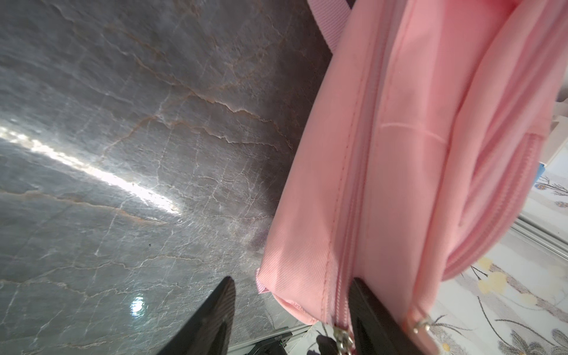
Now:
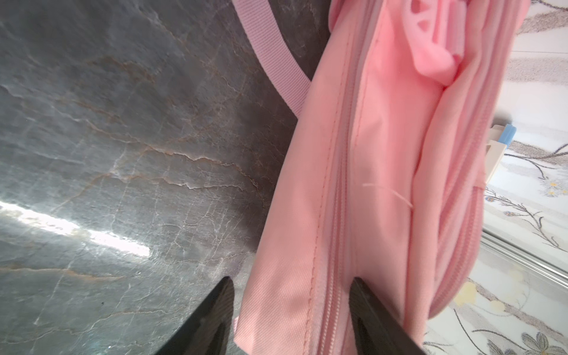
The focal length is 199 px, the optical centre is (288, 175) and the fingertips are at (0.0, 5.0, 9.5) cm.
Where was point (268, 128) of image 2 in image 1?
[309, 84]
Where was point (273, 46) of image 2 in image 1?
out of view
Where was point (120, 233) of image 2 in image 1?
[165, 180]
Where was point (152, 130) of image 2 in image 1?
[195, 72]
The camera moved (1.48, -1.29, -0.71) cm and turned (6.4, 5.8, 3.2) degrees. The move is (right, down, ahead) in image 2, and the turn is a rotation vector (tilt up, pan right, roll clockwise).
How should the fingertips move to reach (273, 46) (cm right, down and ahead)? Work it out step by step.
In image 1: out of view, so can't triangulate
Depth ≈ 14.9 cm
Right of the camera ≈ -1.2 cm
Down from the camera ≈ -9.1 cm
Offset = (right, down, depth) − fingertips = (-1.2, -9.1, 14.9) − (0.0, 5.0, 9.5) = (-1.2, -14.1, 5.4) cm
Would closing now pinch that exact spot? no
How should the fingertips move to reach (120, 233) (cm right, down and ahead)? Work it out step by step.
In image 1: (165, 180)
Lens distortion: small, but non-square pixels can throw off triangulation
Depth ≈ 12.9 cm
Right of the camera ≈ -10.9 cm
Down from the camera ≈ 3.5 cm
Offset = (right, down, depth) − fingertips = (-10.9, 3.5, 12.9) − (0.0, 5.0, 9.5) = (-10.9, -1.5, 3.4) cm
Would closing now pinch that exact spot? no
